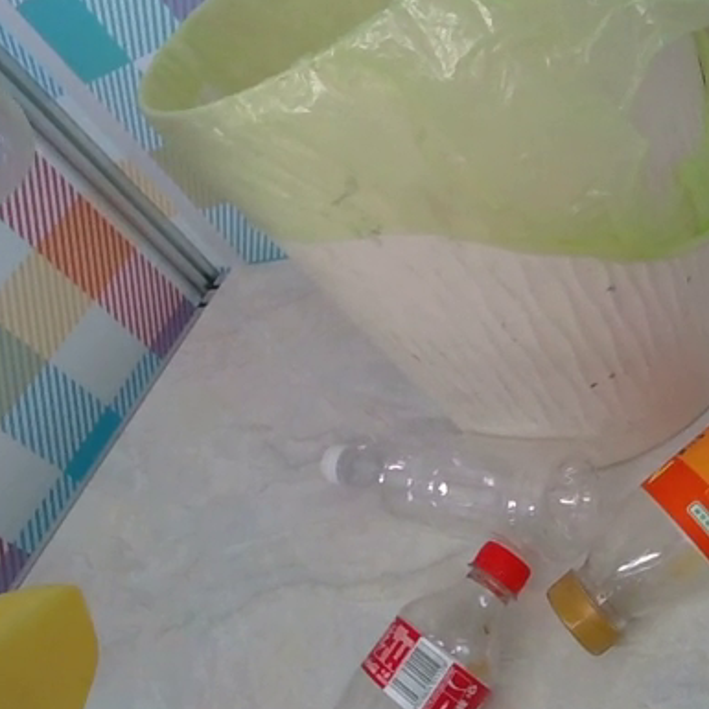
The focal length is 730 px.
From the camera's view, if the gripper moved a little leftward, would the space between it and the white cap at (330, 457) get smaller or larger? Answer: smaller
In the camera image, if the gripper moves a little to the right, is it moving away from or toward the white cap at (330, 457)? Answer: away from
